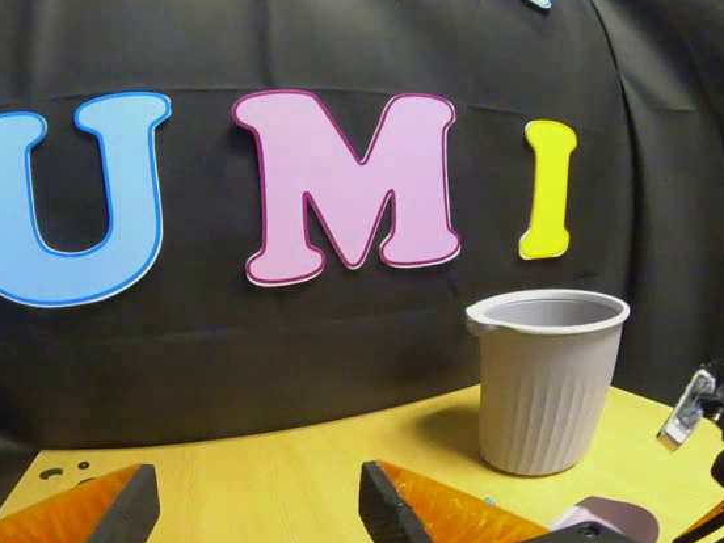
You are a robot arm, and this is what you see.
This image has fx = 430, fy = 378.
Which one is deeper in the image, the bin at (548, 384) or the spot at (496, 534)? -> The bin at (548, 384).
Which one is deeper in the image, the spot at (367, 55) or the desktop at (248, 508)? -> The spot at (367, 55).
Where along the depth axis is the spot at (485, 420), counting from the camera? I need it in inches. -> 21.9 in.
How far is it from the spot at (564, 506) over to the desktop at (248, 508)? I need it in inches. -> 17.7 in.
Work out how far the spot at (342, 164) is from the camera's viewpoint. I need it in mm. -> 604 mm.
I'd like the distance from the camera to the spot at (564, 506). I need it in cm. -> 44.8 cm.
